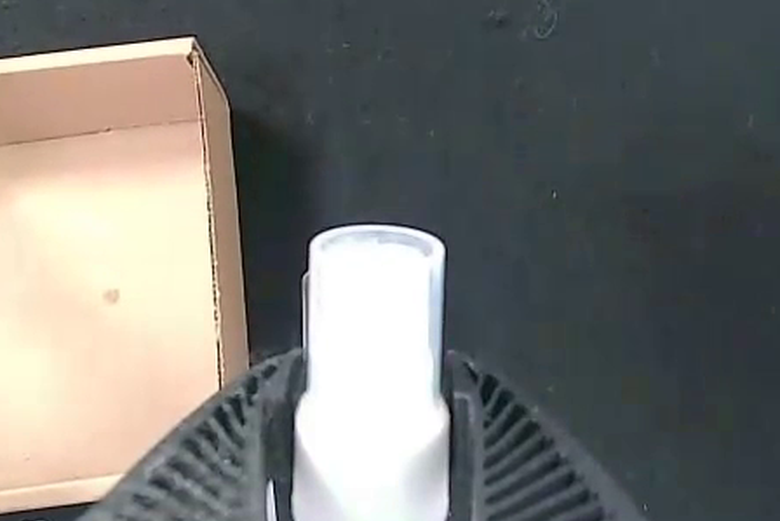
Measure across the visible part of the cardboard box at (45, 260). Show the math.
Real size ~ 15.1 cm
Edges: (31, 59), (63, 502)
Size in pixels = sqrt((63 - 31)**2 + (502 - 59)**2) = 444 px
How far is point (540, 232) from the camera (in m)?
0.308
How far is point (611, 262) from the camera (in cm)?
30.3
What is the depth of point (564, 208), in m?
0.309
